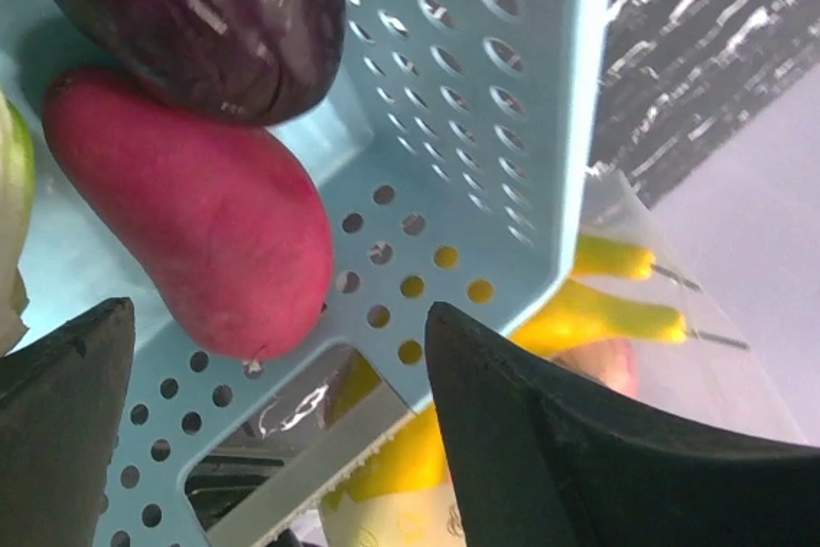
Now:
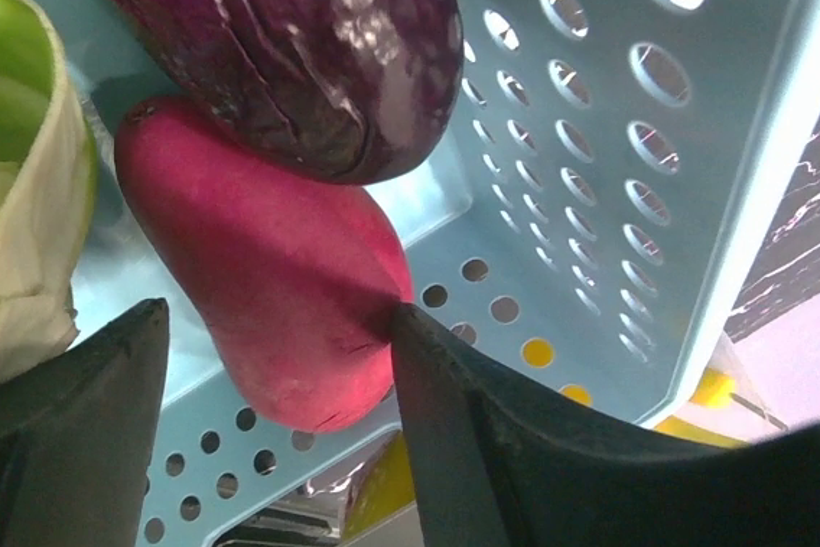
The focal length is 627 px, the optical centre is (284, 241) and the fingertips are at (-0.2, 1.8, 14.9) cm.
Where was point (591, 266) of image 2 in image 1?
[477, 170]
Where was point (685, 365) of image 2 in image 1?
[560, 239]
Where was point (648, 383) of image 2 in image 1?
[536, 263]
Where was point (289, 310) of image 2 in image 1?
[213, 250]
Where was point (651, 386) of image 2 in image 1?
[538, 265]
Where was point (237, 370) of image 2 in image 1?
[178, 312]
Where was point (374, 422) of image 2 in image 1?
[312, 344]
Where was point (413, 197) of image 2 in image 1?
[319, 136]
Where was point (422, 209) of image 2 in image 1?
[330, 147]
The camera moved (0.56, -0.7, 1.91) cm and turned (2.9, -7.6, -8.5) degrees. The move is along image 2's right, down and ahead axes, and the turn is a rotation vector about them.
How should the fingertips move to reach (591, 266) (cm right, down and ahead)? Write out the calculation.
Match in image 1: (477, 170)
Lens distortion: small
Without the rotation = (477, 170) rotated by (-2.9, 7.6, 8.5) degrees = (578, 236)
Shift in y = 236 − 266 = -30 px
Pixels from centre = 236 − 241 = -5 px
Depth = (focal length × move down − pixels from centre × move ahead) ÷ shift = (627 × (-0.7) − (-5) × 1.91) ÷ (-30) = (-438.9 − (-9.55)) ÷ (-30) = -429.35 ÷ (-30) = 14.3 cm
Right of the camera = (x − centre x) × depth ÷ focal length = (591 − 284) × 14.3 ÷ 627 = 7.0 cm
Down from the camera = (y − centre y) × depth ÷ focal length = (266 − 241) × 14.3 ÷ 627 = 0.6 cm
Offset = (right, down, depth) − fingertips = (7.0, 0.6, 14.3) − (-0.2, 1.8, 14.9) = (7.2, -1.2, -0.6) cm
If I closed now, would that point be between the fingertips? no
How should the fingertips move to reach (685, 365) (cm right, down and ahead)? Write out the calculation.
Match in image 1: (560, 239)
Lens distortion: small
Without the rotation = (560, 239) rotated by (-2.9, 7.6, 8.5) degrees = (661, 322)
Shift in y = 322 − 365 = -43 px
Pixels from centre = 322 − 241 = 81 px
Depth = (focal length × move down − pixels from centre × move ahead) ÷ shift = (627 × (-0.7) − 81 × 1.91) ÷ (-43) = (-438.9 − 154.71) ÷ (-43) = -593.61 ÷ (-43) = 13.8 cm
Right of the camera = (x − centre x) × depth ÷ focal length = (685 − 284) × 13.8 ÷ 627 = 8.8 cm
Down from the camera = (y − centre y) × depth ÷ focal length = (365 − 241) × 13.8 ÷ 627 = 2.7 cm
Offset = (right, down, depth) − fingertips = (8.8, 2.7, 13.8) − (-0.2, 1.8, 14.9) = (9.0, 0.9, -1.1) cm
If I closed now, would that point be between the fingertips? no
